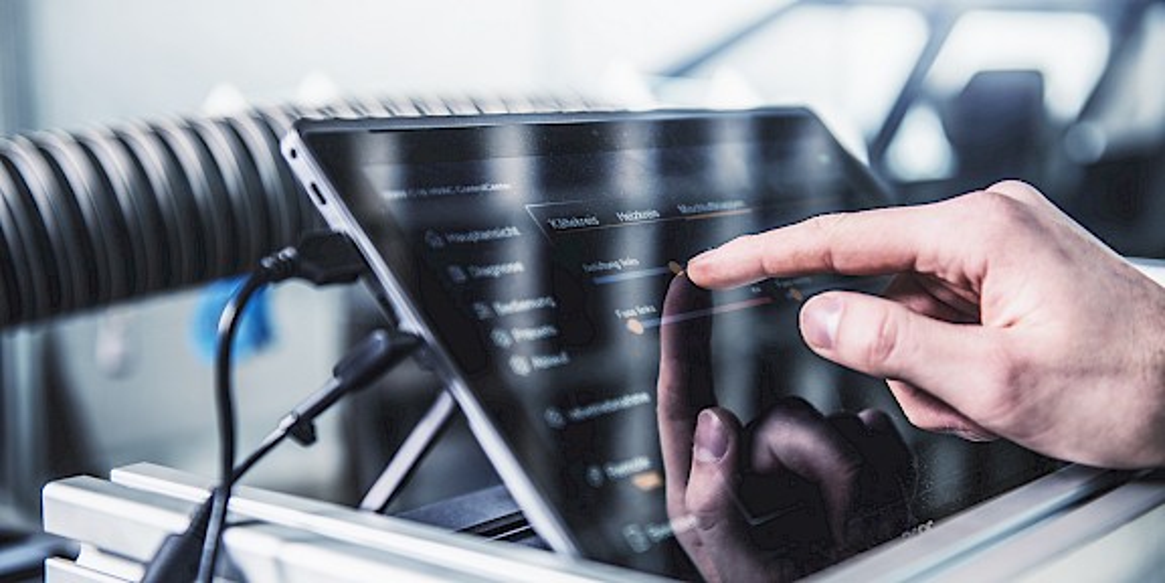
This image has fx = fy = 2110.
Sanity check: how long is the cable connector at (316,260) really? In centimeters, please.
close to 3.6cm
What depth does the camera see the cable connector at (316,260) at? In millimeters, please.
728mm from the camera.
